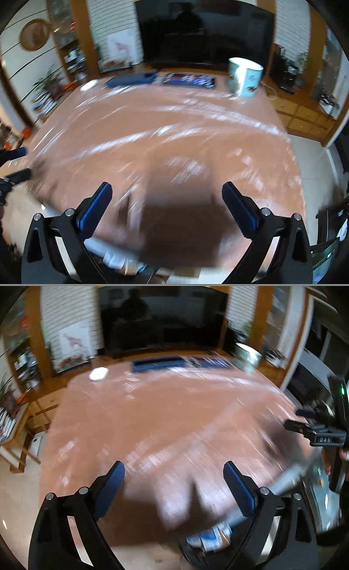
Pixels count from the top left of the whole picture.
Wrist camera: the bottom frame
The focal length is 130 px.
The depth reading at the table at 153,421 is 225 mm.
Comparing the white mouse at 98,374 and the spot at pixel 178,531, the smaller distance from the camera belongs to the spot at pixel 178,531.
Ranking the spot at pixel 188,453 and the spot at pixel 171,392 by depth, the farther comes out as the spot at pixel 171,392.
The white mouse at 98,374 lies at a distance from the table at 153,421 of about 230 mm.
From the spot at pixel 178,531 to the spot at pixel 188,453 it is 110 mm.
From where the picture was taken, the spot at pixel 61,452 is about 170 mm away.
